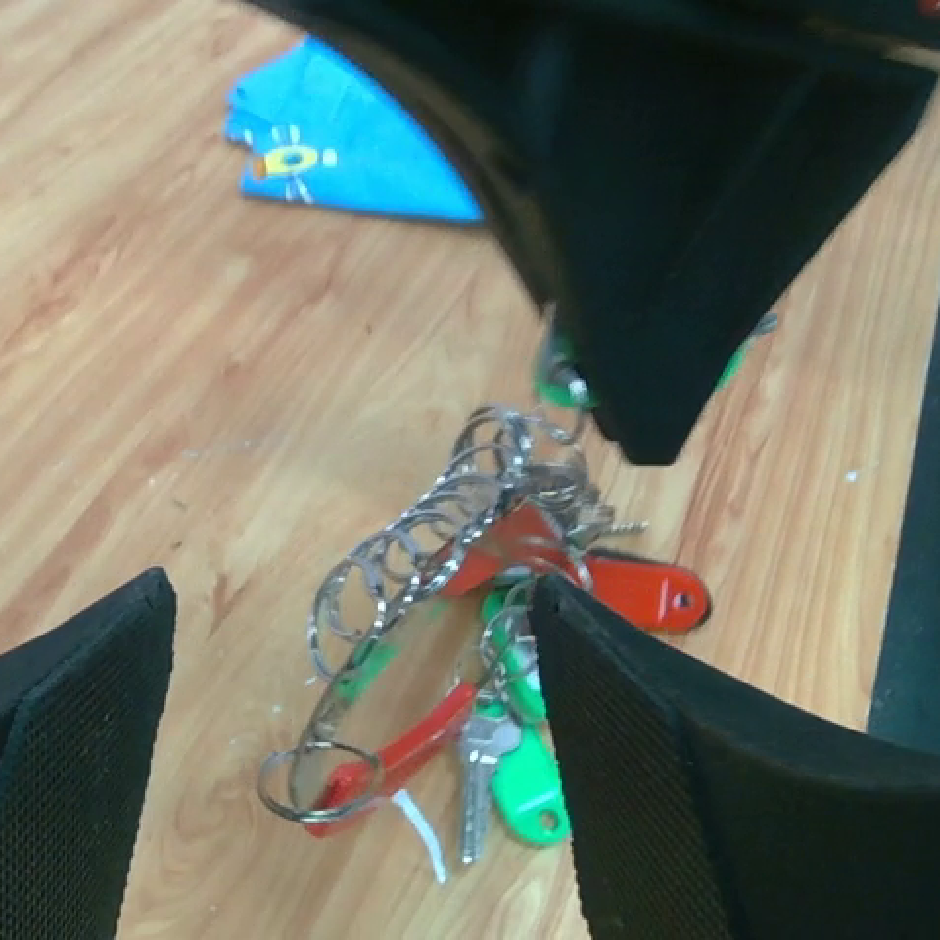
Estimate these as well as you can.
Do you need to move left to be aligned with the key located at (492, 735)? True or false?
false
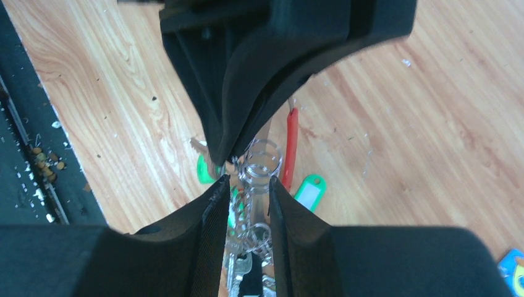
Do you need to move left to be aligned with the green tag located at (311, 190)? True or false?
false
